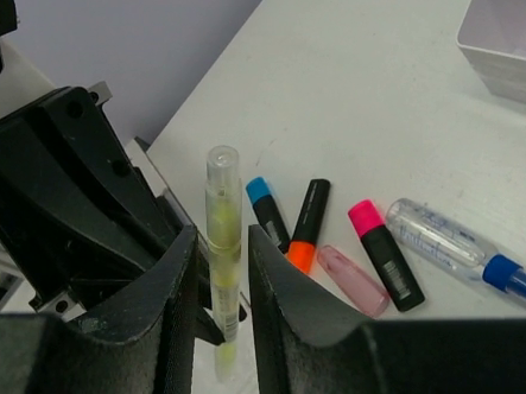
(1) The gripper tips — how far from the pink eraser at [360, 288]?
Solution: 284 mm
